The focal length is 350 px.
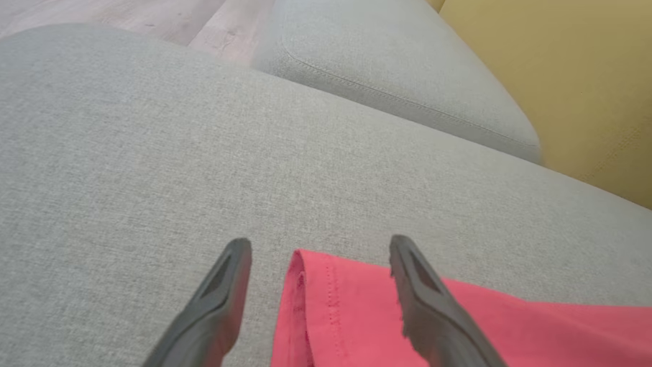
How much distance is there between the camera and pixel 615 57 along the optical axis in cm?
65.4

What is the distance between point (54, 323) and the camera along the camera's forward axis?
138 mm

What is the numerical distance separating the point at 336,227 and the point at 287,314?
0.247 ft

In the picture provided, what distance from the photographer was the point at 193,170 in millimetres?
229

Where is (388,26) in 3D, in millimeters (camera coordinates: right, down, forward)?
(130, -326, 761)

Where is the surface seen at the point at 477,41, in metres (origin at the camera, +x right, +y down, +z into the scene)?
(0.473, -0.442, 1.138)

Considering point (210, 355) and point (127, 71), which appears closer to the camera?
point (210, 355)

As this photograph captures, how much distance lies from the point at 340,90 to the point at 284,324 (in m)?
0.468

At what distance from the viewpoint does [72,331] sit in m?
0.138

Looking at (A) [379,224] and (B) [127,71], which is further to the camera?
(B) [127,71]

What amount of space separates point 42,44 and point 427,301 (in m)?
0.386

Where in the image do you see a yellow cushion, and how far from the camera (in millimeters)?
(614, 65), 651 millimeters

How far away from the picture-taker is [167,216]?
195mm

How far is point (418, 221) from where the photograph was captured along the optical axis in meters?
0.265

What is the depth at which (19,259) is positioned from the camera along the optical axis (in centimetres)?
15.3

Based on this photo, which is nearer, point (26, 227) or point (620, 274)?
point (26, 227)

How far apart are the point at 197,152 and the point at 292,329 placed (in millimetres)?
141

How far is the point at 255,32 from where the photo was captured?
1.557 metres
